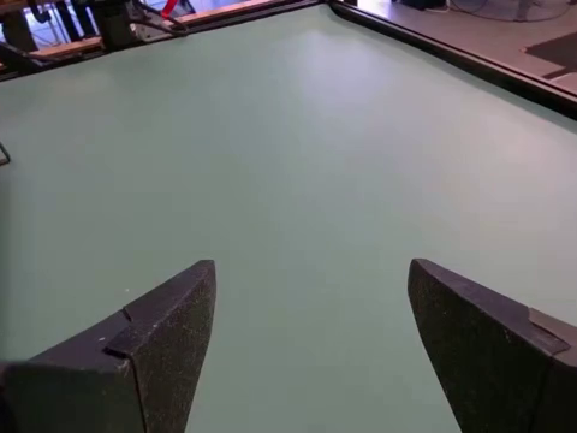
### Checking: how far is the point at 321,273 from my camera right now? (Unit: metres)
0.284

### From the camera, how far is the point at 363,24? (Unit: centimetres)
64.9

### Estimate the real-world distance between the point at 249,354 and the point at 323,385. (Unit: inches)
1.9

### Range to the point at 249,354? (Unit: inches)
9.6

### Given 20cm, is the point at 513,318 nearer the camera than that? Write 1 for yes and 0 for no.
1

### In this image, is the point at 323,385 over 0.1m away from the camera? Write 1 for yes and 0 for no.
1

